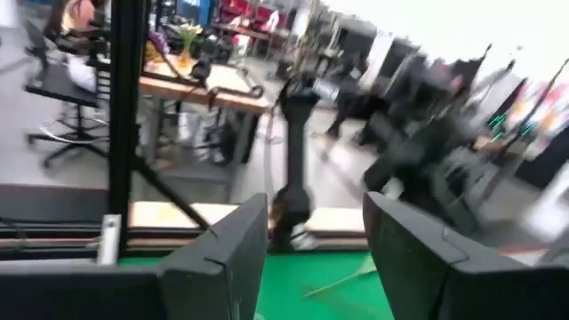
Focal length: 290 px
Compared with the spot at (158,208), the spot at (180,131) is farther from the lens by six feet.
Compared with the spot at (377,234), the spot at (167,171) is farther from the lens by six feet.
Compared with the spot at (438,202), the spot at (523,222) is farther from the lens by ten feet.
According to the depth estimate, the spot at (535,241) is ten feet from the camera.
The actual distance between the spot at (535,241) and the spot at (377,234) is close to thirteen feet.
